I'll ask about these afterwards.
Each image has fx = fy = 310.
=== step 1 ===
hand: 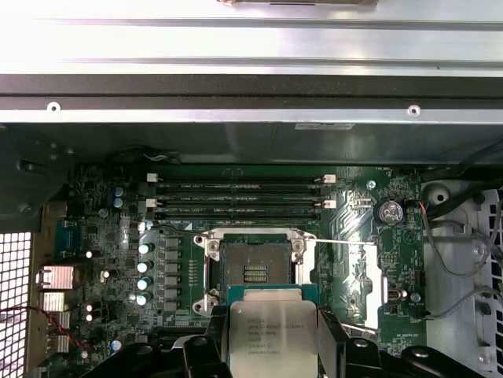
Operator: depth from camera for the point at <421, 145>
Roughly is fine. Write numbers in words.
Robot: Two hundred one millimetres
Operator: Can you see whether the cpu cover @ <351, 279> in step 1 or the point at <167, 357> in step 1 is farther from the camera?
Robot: The cpu cover @ <351, 279> in step 1
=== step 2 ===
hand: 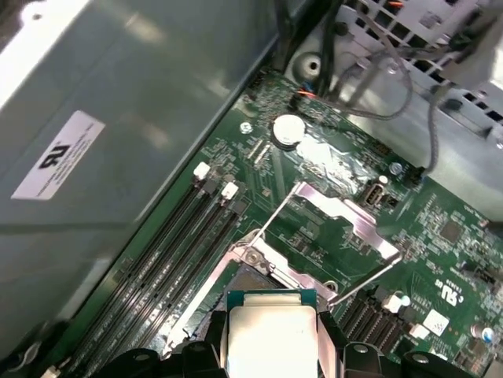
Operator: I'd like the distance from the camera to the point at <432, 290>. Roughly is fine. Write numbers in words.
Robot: One hundred ninety-five millimetres
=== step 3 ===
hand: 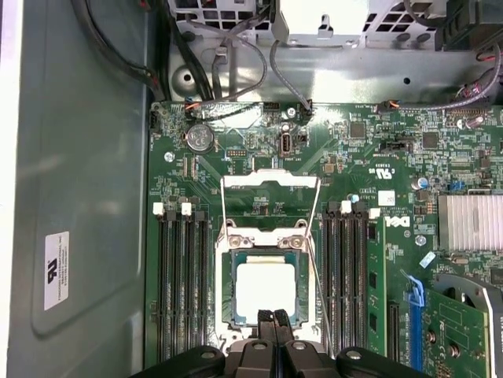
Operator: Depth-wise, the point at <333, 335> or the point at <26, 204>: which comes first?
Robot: The point at <26, 204>
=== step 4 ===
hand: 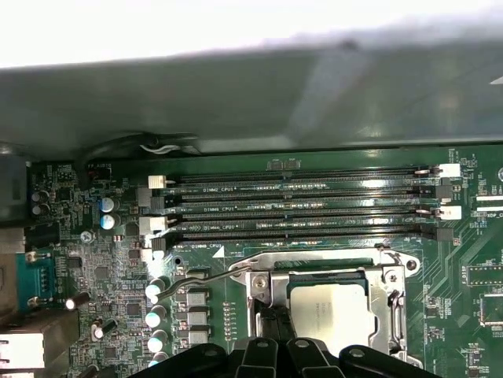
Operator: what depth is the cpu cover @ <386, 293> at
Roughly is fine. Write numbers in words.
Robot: One hundred sixty-one millimetres
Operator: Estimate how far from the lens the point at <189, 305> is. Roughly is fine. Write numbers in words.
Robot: One hundred sixty-nine millimetres
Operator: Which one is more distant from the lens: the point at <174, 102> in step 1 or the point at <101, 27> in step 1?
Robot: The point at <101, 27> in step 1
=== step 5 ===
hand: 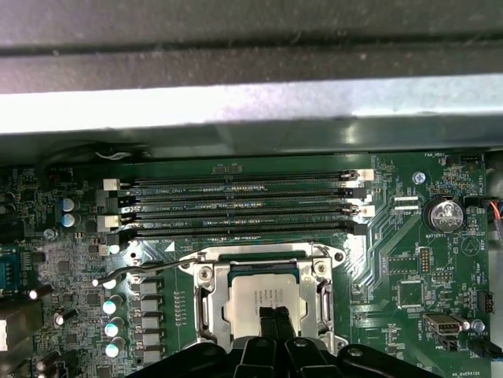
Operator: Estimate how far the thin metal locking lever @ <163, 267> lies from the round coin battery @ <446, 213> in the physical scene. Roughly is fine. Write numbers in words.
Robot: One hundred seventy-three millimetres
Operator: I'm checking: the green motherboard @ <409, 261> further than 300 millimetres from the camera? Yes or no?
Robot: No
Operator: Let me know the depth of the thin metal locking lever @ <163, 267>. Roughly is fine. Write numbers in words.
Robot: One hundred eighty-four millimetres
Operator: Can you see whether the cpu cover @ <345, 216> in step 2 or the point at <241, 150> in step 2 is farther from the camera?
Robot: The point at <241, 150> in step 2
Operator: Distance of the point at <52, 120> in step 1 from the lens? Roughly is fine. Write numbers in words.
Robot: One hundred eighteen millimetres
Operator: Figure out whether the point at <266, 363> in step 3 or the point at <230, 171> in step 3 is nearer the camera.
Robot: The point at <266, 363> in step 3
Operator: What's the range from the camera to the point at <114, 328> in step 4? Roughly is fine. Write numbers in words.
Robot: One hundred seventy-two millimetres
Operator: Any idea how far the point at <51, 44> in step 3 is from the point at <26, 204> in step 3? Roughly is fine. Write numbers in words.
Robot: Sixty-six millimetres
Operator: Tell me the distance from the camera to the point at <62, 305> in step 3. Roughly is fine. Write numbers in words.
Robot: One hundred thirty-four millimetres
